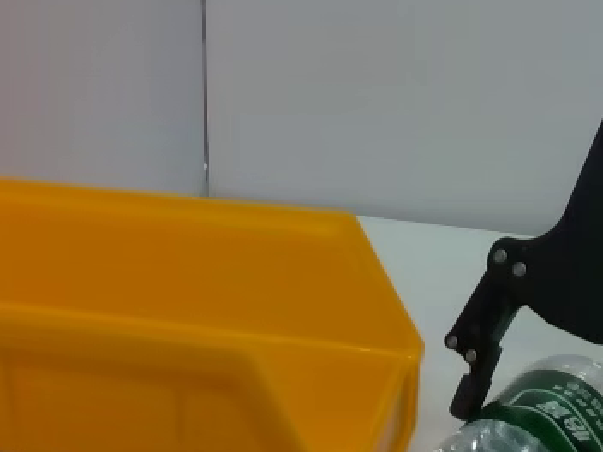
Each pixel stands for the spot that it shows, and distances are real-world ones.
Input: Give me the direct distance from the spot at (247, 38) to the spot at (602, 309). A rough figure will do. Use a full sentence.
Output: Between the spot at (247, 38) and the spot at (602, 309), the distance is 491 mm.
Input: Tell me the distance from the viewpoint to the spot at (482, 139). A rough figure will do. Tell me briefly.
Output: The camera depth at the spot at (482, 139) is 784 mm.
Input: Distance from the spot at (525, 254) to the spot at (482, 139)? A rough figure will do. Use a full sentence.
Output: The estimated distance from the spot at (525, 254) to the spot at (482, 139) is 406 mm.
Input: From where the camera stands, is the spot at (247, 38) or the spot at (602, 309) closer? Use a full sentence.
Output: Comparing the spot at (247, 38) with the spot at (602, 309), the nearer to the camera is the spot at (602, 309).
Input: Farther one, the spot at (525, 254) or the spot at (110, 160)? Use a full sentence.
Output: Between the spot at (525, 254) and the spot at (110, 160), the object deeper in the scene is the spot at (110, 160).
Input: Let me know how far beyond the spot at (391, 386) the spot at (415, 264) sits along the viewing direction. A rough figure will do. Use a full sentence.
Output: Along the optical axis, the spot at (415, 264) is offset behind the spot at (391, 386) by 294 mm.
Input: Straight-line distance, the spot at (391, 386) to the spot at (110, 160)? A rough figure will do. Use a full sentence.
Output: distance from the spot at (391, 386) to the spot at (110, 160) is roughly 341 mm
